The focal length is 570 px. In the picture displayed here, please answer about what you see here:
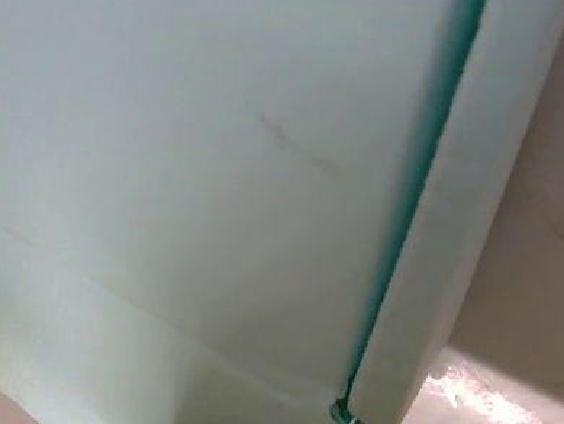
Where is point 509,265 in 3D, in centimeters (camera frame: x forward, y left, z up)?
(10.3, -4.1, -1.0)

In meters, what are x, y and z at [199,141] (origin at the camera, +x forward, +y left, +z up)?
(0.079, 0.011, 0.010)

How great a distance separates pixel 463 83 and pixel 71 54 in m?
0.058

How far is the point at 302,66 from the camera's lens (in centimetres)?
7.0

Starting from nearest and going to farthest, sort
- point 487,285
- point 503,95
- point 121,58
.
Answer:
point 503,95 → point 121,58 → point 487,285

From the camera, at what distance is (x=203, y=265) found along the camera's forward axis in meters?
0.083

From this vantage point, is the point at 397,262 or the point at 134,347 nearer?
the point at 397,262

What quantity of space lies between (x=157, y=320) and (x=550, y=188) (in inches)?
2.72

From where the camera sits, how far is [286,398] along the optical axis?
0.265 ft

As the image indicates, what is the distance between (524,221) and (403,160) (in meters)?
0.045

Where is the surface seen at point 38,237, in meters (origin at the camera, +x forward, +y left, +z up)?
(0.102, 0.044, -0.005)

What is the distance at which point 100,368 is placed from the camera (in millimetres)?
101

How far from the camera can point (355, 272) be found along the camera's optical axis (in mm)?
72

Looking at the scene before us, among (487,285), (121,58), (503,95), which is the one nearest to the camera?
(503,95)

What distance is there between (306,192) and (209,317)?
0.085ft

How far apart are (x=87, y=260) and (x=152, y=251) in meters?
0.016

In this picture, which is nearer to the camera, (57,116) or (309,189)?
(309,189)

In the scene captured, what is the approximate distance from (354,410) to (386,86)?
42 millimetres

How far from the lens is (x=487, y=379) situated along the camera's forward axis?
10.8 cm

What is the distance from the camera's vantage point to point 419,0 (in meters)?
0.062

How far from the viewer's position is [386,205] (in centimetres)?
6.8

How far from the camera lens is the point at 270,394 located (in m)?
0.082
